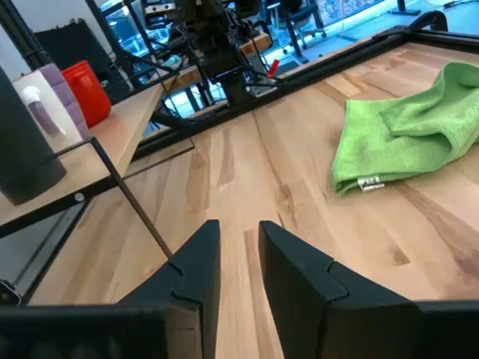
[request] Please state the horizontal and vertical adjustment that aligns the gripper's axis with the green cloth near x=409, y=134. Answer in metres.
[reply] right: 0.201 m, down: 0.022 m
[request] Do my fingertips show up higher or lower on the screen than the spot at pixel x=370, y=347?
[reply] higher
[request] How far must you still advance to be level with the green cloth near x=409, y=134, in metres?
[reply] 0.252 m
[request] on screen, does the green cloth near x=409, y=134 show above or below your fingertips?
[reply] above
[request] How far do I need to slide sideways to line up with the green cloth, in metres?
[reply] right: 0.201 m
